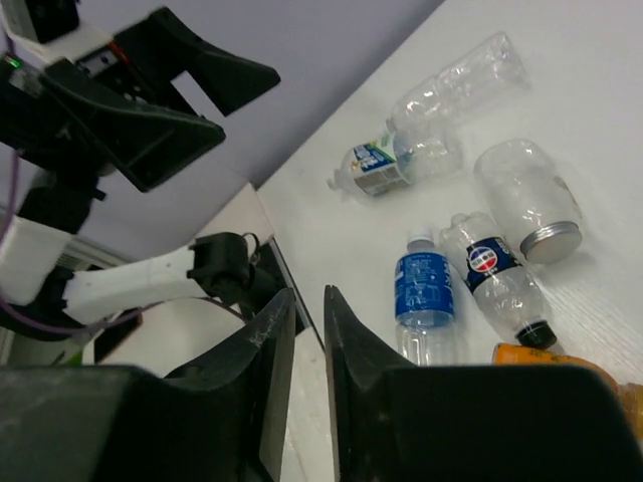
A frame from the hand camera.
(1) State whether the fingertips appear to the right or left of the orange bottle seen at <505, 353> in the image. Format: JSON
Solution: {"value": "left"}
(2) State whether the fingertips appear to the right or left of the Pepsi bottle seen at <507, 295> in the image. Format: JSON
Solution: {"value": "left"}
(3) do the fingertips overshoot the Pepsi bottle seen at <507, 295> when the gripper goes 0.2 m forward? Format: JSON
Solution: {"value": true}
